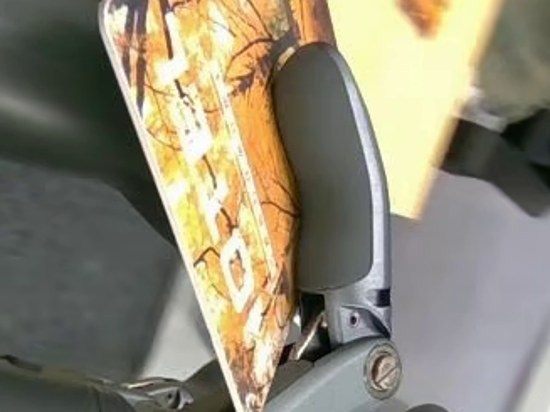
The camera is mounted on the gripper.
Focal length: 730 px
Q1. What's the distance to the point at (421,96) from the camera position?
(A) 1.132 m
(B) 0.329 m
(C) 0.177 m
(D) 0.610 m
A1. (D)

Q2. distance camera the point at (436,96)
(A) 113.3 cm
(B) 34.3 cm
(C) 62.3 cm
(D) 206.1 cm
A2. (C)

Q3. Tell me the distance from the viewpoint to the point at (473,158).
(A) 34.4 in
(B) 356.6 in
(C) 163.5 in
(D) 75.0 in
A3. (A)

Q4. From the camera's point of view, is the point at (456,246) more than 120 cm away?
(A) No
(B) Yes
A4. (B)

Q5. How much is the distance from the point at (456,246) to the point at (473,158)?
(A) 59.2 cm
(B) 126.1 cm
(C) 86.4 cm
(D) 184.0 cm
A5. (D)

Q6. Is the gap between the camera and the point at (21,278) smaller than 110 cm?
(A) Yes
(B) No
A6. (B)

